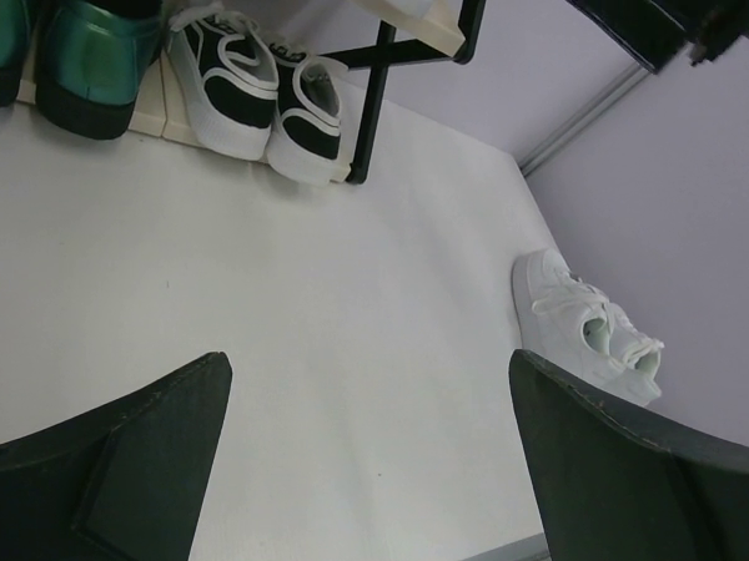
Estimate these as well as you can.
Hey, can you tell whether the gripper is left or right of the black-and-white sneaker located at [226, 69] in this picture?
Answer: Right.
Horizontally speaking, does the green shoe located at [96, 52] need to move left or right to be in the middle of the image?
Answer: Right.
